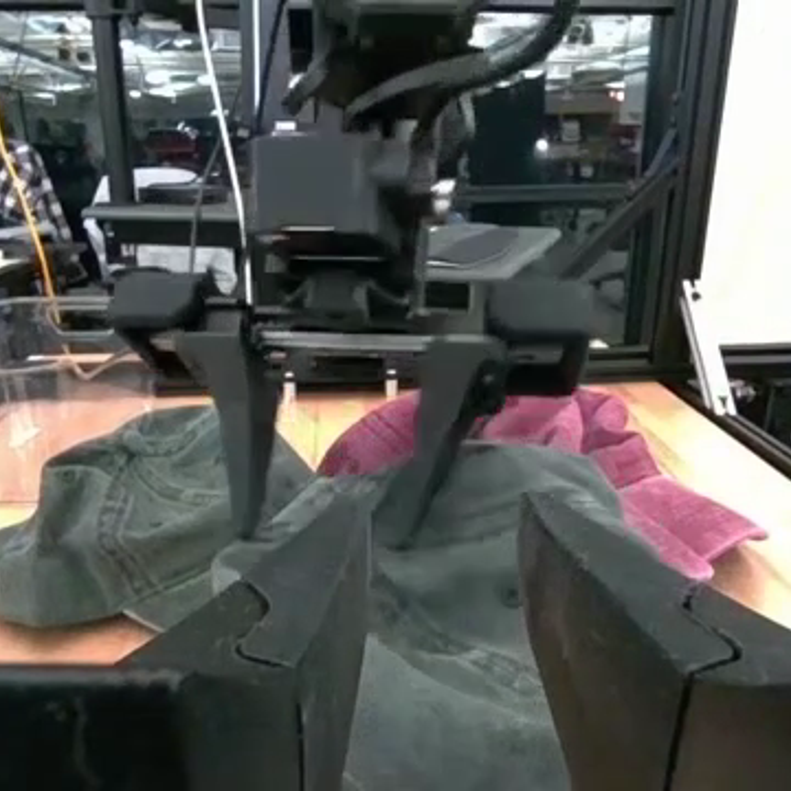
With sorted(objs, key=lambda o: o.x), would the cloth located at (693,528) appear before or after a detection at the image's centre column?
Answer:
after
After mirroring the image top-to-bottom, on which side of the gripper, right or left, would the grey-green hat located at (106,556) sit?
Answer:
left
If the gripper moved right, as seen from its wrist camera, would that carry it toward the grey-green hat located at (106,556)?
Answer:
no
